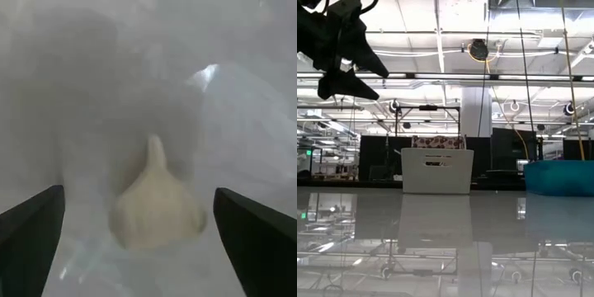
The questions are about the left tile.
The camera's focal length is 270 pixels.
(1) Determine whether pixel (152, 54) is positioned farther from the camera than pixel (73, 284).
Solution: no
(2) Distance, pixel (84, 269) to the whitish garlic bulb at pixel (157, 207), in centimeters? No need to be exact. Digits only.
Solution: 6
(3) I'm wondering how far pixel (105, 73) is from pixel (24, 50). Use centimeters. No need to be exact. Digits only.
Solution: 3
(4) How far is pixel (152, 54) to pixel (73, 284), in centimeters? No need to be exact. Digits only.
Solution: 11
